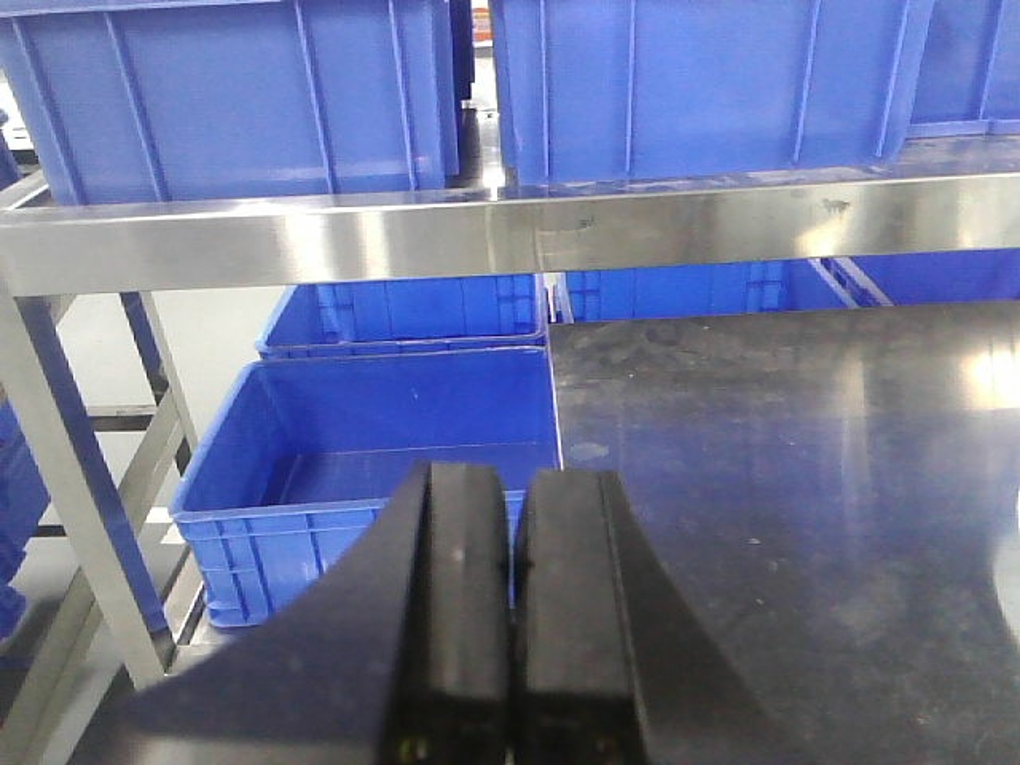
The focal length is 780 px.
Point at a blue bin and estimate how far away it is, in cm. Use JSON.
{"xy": [643, 88], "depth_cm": 60.5}
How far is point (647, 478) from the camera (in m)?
0.452
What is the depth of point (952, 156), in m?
0.633
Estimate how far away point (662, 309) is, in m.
1.367
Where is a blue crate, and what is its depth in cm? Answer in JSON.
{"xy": [313, 439], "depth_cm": 116.8}
